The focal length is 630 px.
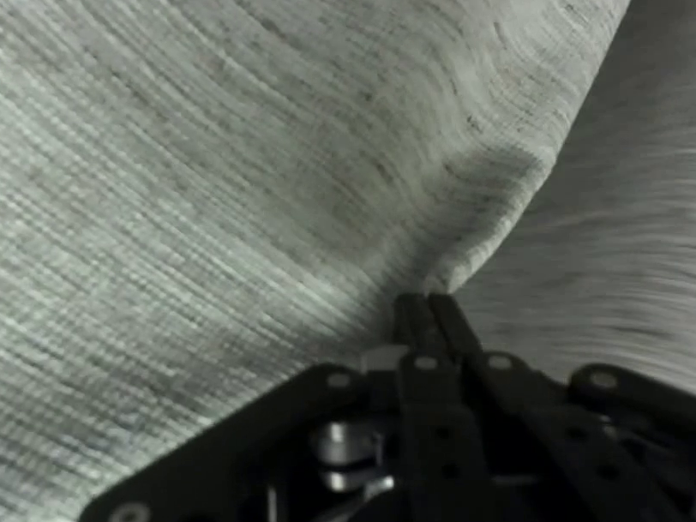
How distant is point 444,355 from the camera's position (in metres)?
0.135

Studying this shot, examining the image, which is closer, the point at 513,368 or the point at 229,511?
the point at 229,511

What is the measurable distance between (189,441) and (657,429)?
0.262 ft

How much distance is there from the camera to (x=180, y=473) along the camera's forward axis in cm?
9.4

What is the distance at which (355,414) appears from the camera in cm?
11.8

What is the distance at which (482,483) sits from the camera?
88 mm

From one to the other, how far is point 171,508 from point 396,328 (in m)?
0.083

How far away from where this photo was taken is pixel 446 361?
0.131m

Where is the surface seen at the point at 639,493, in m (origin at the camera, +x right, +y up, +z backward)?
(0.038, -0.031, -0.086)

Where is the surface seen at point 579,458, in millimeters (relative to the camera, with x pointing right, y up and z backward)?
(34, -29, -94)

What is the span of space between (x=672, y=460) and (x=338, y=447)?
0.189 ft

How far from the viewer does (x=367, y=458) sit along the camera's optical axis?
12.4 cm

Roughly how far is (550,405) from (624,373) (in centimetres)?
2.4

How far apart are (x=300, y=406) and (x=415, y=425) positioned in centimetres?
2.2

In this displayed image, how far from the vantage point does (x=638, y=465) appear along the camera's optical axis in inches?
3.67

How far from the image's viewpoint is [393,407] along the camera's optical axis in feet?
0.399

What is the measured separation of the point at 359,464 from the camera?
0.126 m

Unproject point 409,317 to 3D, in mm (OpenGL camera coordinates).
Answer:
(15, -14, -153)
